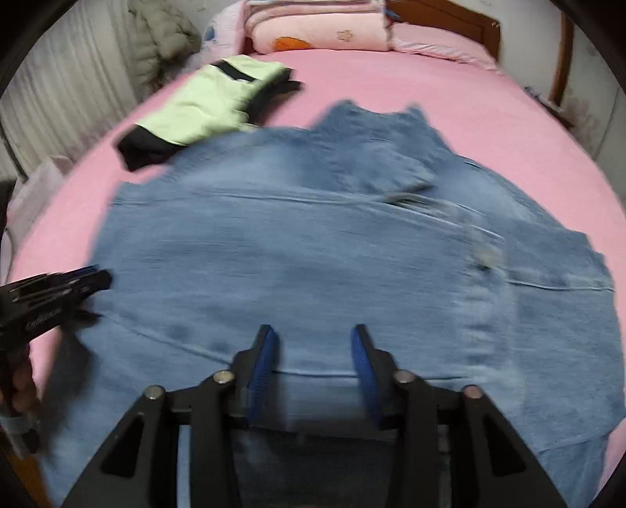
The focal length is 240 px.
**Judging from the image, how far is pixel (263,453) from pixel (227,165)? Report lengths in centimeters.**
25.4 centimeters

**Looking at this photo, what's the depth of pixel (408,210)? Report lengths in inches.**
6.6 inches

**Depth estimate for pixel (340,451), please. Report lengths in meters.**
0.096 meters

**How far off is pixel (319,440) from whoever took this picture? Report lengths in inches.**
3.9 inches

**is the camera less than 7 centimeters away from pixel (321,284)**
no

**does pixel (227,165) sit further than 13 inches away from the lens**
no

